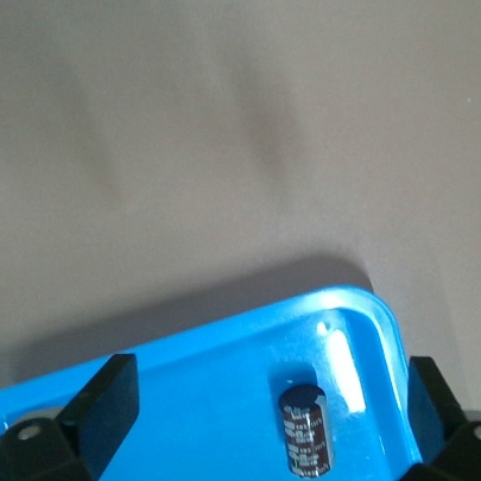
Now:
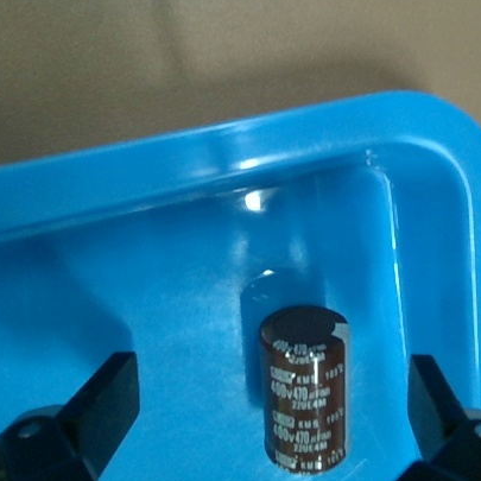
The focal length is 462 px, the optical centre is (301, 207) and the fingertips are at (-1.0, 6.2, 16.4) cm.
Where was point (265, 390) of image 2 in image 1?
[283, 433]
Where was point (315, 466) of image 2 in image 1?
[313, 473]
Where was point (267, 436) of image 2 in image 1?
[288, 459]
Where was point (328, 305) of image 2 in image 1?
[318, 384]
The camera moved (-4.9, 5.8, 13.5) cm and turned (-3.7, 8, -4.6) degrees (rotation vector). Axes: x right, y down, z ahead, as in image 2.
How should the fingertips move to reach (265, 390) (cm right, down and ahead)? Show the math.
In image 1: (283, 433)
Lens distortion: small
Without the rotation = (283, 433) rotated by (3.7, -8, 4.6) degrees = (202, 396)
Shift in x = 202 − 265 = -63 px
Pixels from centre = 202 − 301 = -99 px
Depth = (focal length × move right − pixels from centre × move ahead) / shift = (462 × (-4.9) − (-99) × 13.5) / (-63) = (-2263.8 − (-1336.5)) / (-63) = -927.3 / (-63) = 14.7 cm
Right of the camera = (x − centre x) × depth / focal length = (265 − 301) × 14.7 / 462 = -1.1 cm
Down from the camera = (y − centre y) × depth / focal length = (390 − 207) × 14.7 / 462 = 5.8 cm
From the fingertips = (right, down, depth) − fingertips = (-1.1, 5.8, 14.7) − (-1.0, 6.2, 16.4) = (-0.1, -0.4, -1.7) cm
Between the fingers? yes
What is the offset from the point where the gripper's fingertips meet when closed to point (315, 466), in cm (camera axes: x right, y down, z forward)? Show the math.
In image 1: (313, 473)
Lens distortion: small
Without the rotation = (313, 473) rotated by (3.7, -8, 4.6) degrees = (229, 434)
Shift in x = 229 − 315 = -86 px
Pixels from centre = 229 − 301 = -72 px
Depth = (focal length × move right − pixels from centre × move ahead) / shift = (462 × (-4.9) − (-72) × 13.5) / (-86) = (-2263.8 − (-972)) / (-86) = -1291.8 / (-86) = 15.0 cm
Right of the camera = (x − centre x) × depth / focal length = (315 − 301) × 15.0 / 462 = 0.5 cm
Down from the camera = (y − centre y) × depth / focal length = (466 − 207) × 15.0 / 462 = 8.4 cm
From the fingertips = (right, down, depth) − fingertips = (0.5, 8.4, 15.0) − (-1.0, 6.2, 16.4) = (1.5, 2.2, -1.4) cm
Between the fingers? no
